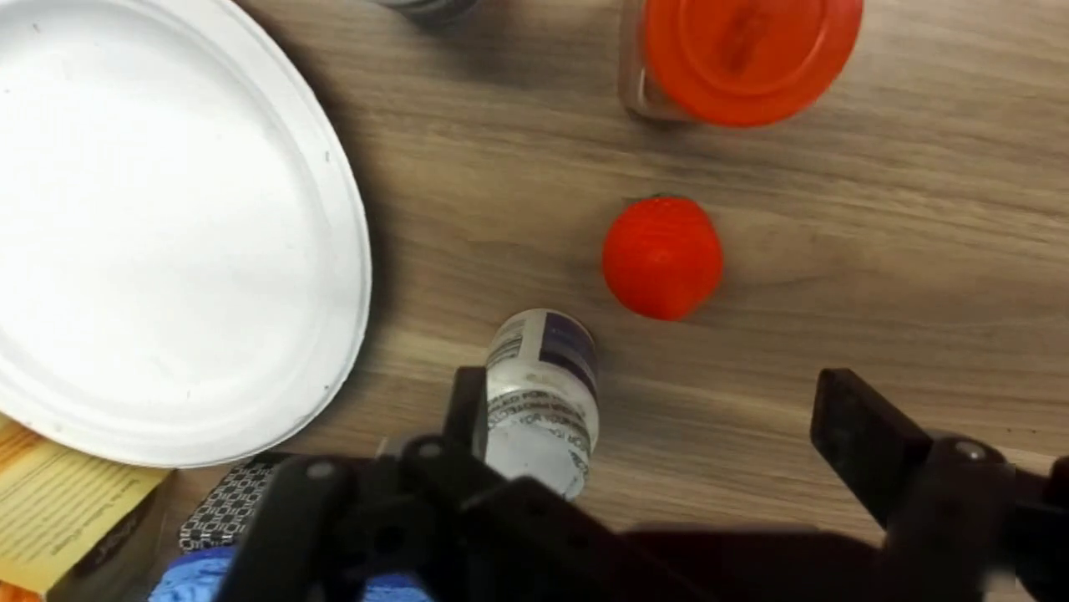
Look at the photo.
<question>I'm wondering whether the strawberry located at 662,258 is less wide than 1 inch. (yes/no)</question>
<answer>no</answer>
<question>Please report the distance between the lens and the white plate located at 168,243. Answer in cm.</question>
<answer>About 26.3 centimeters.</answer>
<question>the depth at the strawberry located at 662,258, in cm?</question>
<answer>Depth: 20.6 centimeters.</answer>
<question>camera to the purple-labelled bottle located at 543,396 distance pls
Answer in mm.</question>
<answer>Roughly 194 millimeters.</answer>
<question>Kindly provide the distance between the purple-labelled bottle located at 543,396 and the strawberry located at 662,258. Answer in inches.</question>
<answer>Close to 2.4 inches.</answer>
